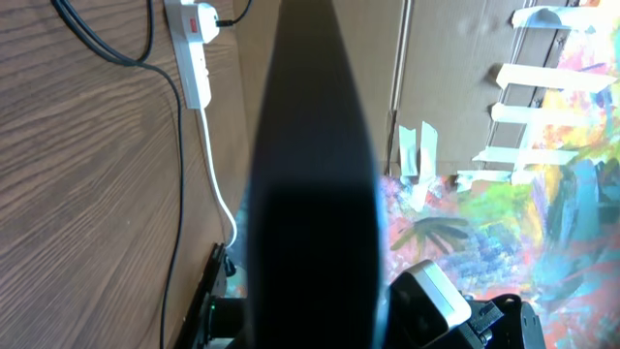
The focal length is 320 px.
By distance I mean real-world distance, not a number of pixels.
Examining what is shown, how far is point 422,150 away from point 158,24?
32.66 inches

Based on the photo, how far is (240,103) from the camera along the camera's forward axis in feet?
2.823

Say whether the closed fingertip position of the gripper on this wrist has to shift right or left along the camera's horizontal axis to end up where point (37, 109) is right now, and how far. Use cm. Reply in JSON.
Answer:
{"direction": "left", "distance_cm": 20.1}

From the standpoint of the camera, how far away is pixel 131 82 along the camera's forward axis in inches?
13.64

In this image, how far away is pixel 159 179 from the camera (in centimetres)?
41.3

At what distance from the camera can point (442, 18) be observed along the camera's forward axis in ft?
2.705

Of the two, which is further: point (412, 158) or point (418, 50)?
point (412, 158)

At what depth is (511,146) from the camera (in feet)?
3.278

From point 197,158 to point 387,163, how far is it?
0.657m

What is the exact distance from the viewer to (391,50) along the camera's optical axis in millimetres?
864

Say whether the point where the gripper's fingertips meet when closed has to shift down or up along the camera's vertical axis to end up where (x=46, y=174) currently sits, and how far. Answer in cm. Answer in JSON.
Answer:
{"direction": "up", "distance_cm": 3.4}

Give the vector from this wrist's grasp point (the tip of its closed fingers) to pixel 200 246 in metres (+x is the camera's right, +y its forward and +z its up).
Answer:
(-0.195, 0.460, -0.093)

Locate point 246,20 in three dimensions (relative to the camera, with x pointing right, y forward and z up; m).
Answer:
(-0.168, 0.816, 0.402)

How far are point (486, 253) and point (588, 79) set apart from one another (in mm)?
679

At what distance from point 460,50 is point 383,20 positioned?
23.5 cm

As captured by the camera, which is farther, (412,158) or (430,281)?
(412,158)

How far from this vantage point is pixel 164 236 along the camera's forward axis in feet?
1.396

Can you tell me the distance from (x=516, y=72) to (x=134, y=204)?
100.4cm

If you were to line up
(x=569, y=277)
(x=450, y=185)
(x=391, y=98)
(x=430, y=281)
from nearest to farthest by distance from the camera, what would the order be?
(x=430, y=281) → (x=391, y=98) → (x=450, y=185) → (x=569, y=277)

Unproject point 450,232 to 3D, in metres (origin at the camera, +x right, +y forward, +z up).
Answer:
(0.524, 1.174, -0.214)

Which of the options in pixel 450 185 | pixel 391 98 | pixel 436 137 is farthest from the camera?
pixel 450 185

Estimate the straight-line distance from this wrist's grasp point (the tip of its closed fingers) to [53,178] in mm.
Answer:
252

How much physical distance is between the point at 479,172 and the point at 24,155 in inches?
44.27

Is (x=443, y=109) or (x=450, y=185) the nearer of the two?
(x=443, y=109)

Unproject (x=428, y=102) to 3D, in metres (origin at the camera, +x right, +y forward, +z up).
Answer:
(0.350, 0.934, 0.217)

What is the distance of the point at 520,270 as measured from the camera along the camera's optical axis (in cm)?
127.1

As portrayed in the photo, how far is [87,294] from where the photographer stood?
0.919 ft
